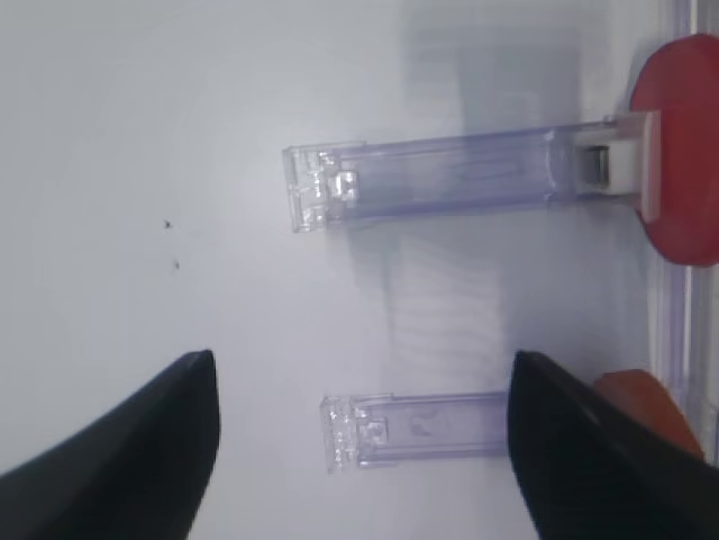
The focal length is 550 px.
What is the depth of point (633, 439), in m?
0.08
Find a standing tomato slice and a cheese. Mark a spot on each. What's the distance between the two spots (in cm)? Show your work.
Standing tomato slice: pixel (680, 158), depth ≈ 18.5 cm
Cheese: pixel (640, 405), depth ≈ 20.3 cm
Offset in the image plane ≈ 8.8 cm
Depth offset = 20.3 − 18.5 = 1.8 cm
Straight-line distance = √(offset in the image plane² + depth offset²) = √(8.8² + 1.8²) = 9.0 cm
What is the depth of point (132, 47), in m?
0.25
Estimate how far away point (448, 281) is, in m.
0.26
